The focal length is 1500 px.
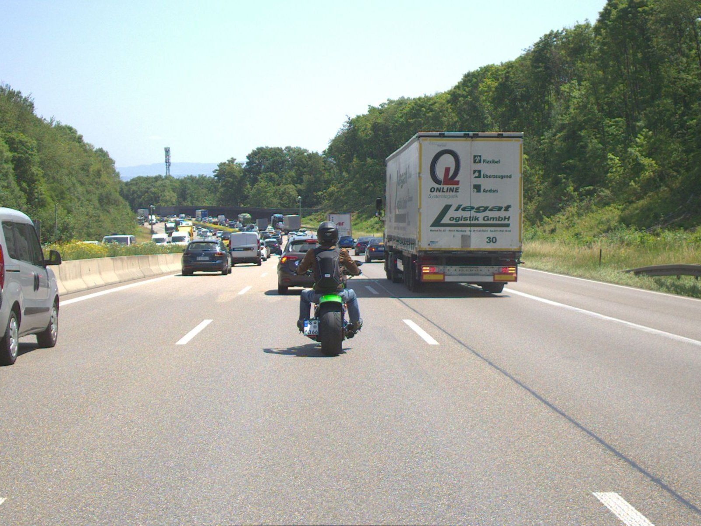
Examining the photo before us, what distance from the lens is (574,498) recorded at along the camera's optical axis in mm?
8648

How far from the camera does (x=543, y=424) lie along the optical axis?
1192cm

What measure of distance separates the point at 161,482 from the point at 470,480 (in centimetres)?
189

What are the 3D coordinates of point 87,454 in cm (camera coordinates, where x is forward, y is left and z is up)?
(1018, 179, -129)

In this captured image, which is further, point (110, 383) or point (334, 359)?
point (334, 359)

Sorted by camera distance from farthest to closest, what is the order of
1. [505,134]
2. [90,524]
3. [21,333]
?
[505,134] > [21,333] > [90,524]

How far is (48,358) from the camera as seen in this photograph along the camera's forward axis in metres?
17.8

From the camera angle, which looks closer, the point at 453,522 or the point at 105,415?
the point at 453,522

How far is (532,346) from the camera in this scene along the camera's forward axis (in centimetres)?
2001

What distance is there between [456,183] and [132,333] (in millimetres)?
15069

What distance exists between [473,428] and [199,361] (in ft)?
20.3

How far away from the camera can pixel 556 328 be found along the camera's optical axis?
23982mm

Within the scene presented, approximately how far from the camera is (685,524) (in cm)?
794

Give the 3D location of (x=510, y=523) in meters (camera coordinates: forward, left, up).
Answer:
(7.89, -0.84, -1.36)

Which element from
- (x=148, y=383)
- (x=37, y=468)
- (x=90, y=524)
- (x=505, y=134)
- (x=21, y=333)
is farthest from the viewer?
(x=505, y=134)

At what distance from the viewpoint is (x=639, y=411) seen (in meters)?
12.9

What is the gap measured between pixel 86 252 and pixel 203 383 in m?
26.5

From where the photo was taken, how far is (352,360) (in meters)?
17.6

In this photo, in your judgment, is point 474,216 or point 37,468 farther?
point 474,216

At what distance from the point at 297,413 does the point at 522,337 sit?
962cm

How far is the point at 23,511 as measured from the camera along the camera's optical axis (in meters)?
8.04

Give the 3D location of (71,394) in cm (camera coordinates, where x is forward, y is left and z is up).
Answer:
(1387, 259, -121)

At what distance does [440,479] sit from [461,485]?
174mm
